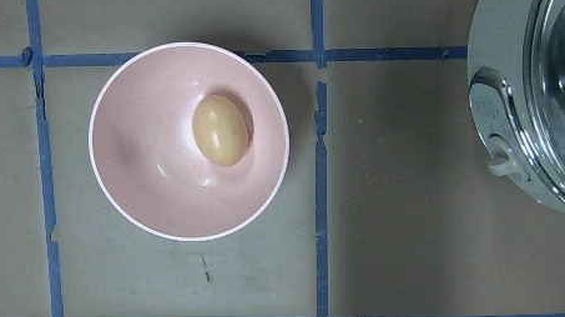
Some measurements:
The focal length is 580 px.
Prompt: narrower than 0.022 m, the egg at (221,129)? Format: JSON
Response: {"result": false}

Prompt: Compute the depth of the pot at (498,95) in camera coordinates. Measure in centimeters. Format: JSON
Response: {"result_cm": 38.5}

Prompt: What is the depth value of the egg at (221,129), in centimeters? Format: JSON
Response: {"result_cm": 45.9}

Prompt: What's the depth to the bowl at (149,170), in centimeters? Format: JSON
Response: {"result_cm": 48.4}

